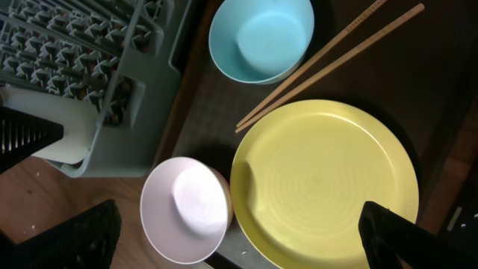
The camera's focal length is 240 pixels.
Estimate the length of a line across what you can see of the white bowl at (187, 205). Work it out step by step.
Physical span ≈ 11.3 cm
Edges: (142, 189), (225, 231)
Span in pixels = √((225 − 142)² + (231 − 189)²) = 93 px
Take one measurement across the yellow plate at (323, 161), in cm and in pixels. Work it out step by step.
Physical span ≈ 18.6 cm
Edges: (231, 184), (417, 184)
Span in pixels = 417 − 231 = 186 px
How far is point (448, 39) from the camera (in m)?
0.238
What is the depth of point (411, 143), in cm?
24.1
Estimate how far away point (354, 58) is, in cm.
26.9
